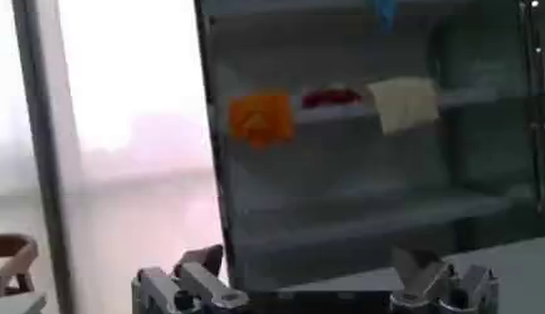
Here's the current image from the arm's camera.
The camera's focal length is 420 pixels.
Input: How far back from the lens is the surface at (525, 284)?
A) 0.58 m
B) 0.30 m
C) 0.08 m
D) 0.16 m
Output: A
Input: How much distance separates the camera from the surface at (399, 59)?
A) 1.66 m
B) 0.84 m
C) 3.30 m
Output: A
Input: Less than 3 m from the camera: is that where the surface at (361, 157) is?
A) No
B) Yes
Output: B
